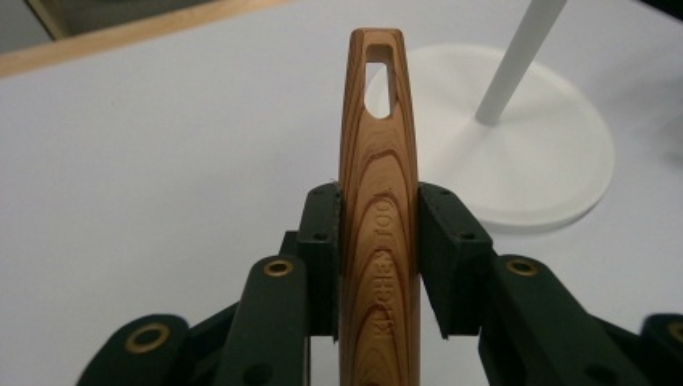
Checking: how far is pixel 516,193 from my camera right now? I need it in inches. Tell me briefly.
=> The estimated depth of pixel 516,193 from the camera is 9.9 inches.
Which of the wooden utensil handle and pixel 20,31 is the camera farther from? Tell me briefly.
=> For the wooden utensil handle versus pixel 20,31, the deeper object is pixel 20,31.
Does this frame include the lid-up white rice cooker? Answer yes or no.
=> no
